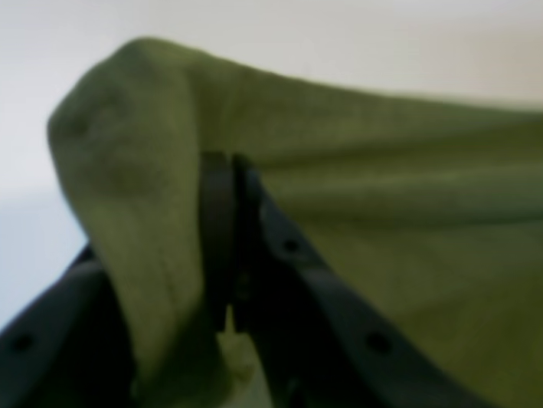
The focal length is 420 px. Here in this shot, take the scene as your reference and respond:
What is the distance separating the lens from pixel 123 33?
0.659 ft

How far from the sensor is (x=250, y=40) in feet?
0.701

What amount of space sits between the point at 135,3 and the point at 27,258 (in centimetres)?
13.9

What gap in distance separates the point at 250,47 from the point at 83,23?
86mm

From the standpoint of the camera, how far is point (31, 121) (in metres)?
0.178

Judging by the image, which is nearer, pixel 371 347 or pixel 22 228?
pixel 371 347

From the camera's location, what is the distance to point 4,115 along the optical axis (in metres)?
0.176

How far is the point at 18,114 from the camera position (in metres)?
0.178

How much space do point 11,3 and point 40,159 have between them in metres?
0.090

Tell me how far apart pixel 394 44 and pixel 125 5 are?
14.2 cm

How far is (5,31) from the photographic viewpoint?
0.620 ft

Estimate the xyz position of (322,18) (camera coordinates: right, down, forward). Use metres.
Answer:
(0.026, -0.098, 0.227)

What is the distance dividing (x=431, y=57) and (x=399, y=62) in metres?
0.018

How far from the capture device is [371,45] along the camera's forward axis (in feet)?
0.747

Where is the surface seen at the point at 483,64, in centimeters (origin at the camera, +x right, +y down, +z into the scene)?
(11.0, -7.4, 24.0)

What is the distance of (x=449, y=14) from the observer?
0.246 meters

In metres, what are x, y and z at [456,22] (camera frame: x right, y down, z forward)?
(0.099, -0.099, 0.245)

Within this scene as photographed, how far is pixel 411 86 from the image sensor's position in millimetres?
225

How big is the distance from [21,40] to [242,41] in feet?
0.362
